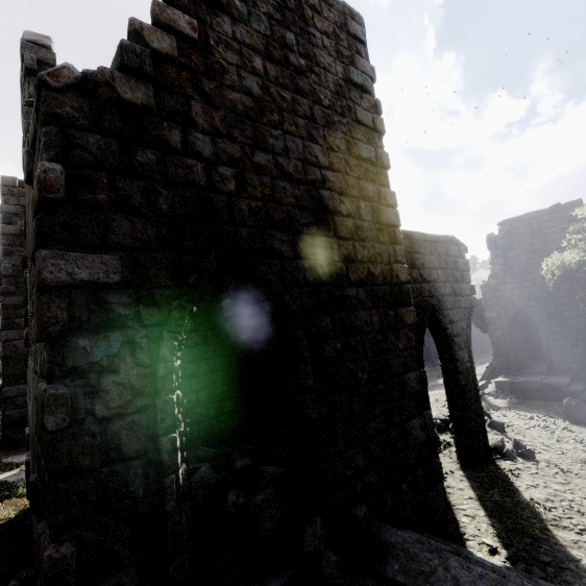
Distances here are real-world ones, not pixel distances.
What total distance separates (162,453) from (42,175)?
2896mm

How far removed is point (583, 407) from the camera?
13.9m

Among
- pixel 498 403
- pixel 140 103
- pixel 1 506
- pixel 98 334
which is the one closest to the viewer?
pixel 98 334

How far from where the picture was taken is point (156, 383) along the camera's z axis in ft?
11.2

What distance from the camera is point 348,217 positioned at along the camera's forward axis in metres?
5.96

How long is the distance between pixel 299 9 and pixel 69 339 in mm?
6759

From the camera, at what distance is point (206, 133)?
432 centimetres

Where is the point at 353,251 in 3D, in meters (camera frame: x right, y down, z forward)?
(1.08, -0.74, 5.91)

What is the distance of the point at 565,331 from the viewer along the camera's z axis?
774 inches

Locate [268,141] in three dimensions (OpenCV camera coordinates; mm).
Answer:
(-376, -2320, 5006)

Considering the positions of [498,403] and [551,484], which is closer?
[551,484]

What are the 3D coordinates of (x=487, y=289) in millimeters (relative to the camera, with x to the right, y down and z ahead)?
(12957, -277, 22424)

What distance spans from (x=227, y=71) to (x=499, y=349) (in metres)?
23.5

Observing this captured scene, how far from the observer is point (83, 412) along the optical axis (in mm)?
3053

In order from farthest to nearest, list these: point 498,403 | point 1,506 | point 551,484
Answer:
1. point 498,403
2. point 551,484
3. point 1,506

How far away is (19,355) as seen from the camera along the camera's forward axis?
12.7 meters

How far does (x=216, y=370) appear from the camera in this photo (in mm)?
9856

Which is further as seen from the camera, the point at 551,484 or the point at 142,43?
the point at 551,484

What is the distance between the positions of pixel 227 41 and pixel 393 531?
7.37 meters

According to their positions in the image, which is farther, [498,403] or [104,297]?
[498,403]

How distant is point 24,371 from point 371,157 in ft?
47.6

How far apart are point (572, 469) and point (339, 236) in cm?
971

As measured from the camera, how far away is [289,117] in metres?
5.38
